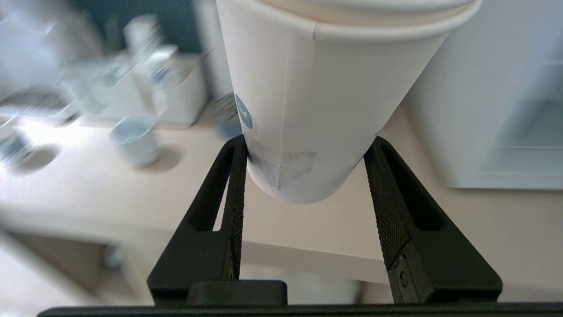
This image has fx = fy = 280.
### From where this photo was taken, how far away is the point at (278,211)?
47.4 centimetres

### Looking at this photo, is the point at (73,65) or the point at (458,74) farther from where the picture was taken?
the point at (73,65)

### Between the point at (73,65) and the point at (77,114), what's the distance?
13.9 centimetres

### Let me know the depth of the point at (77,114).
68.3 centimetres

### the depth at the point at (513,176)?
45.6 centimetres

